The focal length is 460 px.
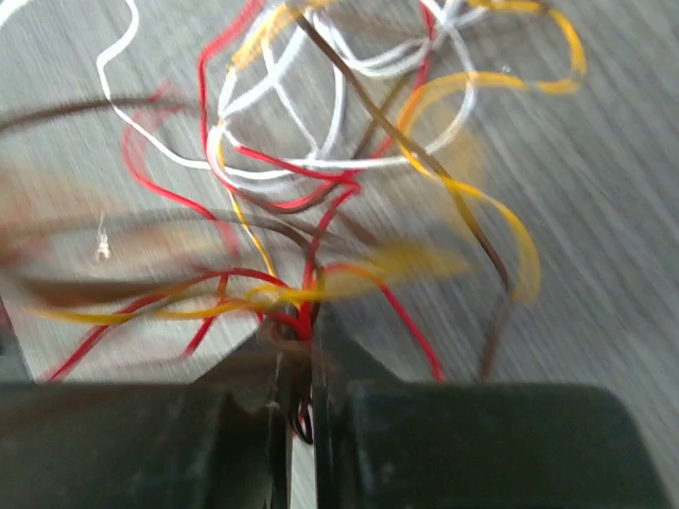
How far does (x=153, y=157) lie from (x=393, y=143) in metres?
0.10

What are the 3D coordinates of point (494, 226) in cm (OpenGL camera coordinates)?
(4.2, 0.8, -12.8)

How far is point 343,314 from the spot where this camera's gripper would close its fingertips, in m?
0.01

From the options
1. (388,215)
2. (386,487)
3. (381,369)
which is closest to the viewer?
(386,487)

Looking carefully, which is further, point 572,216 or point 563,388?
point 572,216

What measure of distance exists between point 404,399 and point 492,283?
103 mm

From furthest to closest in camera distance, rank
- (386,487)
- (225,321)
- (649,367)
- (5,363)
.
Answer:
(5,363) > (225,321) > (649,367) > (386,487)

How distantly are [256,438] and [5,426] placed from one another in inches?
0.91

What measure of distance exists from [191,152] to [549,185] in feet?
0.41

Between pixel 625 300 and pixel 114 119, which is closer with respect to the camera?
pixel 625 300

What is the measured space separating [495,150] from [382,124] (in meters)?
0.03

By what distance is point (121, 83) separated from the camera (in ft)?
0.61

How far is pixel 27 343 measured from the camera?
0.792 ft

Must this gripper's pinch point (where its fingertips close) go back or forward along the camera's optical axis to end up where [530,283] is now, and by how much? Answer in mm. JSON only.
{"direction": "back", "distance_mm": 24}

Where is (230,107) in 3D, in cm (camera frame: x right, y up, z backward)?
(-3.9, 5.2, -16.2)

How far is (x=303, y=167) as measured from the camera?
15.1cm

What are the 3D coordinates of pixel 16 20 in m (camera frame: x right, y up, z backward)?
(-0.156, 0.113, -0.212)

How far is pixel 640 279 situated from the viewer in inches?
4.51

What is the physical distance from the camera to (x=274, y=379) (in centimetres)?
8.0

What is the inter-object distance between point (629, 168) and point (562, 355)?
0.163 ft

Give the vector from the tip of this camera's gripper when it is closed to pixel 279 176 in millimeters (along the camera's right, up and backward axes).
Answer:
(-9, 44, -7)

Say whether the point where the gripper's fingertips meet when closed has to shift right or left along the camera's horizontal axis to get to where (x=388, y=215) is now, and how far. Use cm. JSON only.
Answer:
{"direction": "right", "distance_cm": 2.7}

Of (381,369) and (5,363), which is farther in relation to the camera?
(5,363)

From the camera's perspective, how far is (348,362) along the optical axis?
0.09 meters

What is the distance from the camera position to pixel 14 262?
238 mm

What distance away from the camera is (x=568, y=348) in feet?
0.41

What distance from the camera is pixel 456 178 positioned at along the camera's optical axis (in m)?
0.13
